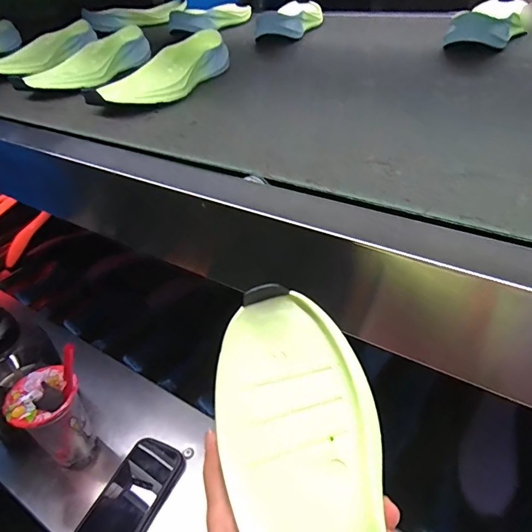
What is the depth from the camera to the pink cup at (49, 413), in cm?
59.6
